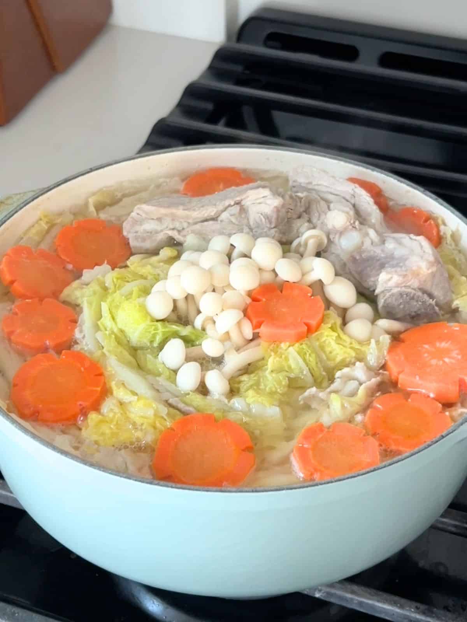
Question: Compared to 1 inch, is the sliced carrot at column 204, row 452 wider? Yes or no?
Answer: yes

